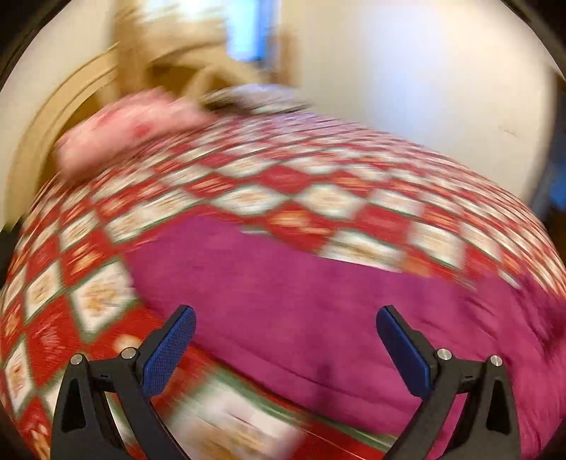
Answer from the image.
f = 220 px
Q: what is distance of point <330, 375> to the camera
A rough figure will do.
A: 5 inches.
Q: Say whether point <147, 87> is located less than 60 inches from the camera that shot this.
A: Yes.
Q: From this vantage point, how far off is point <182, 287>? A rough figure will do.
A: 7 inches.
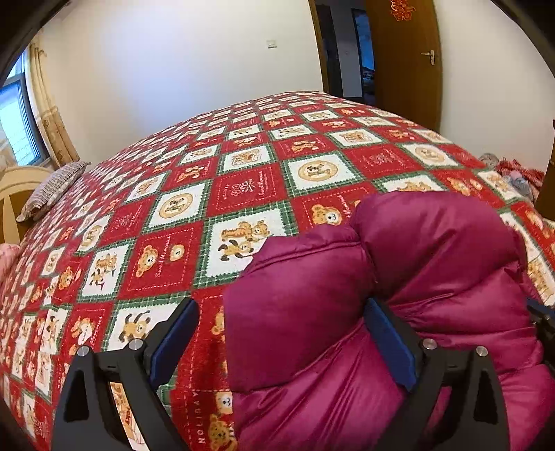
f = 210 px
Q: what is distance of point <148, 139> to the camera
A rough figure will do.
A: 34 inches.
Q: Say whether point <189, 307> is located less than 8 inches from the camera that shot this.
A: Yes.
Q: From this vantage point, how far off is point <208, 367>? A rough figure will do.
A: 5 inches.
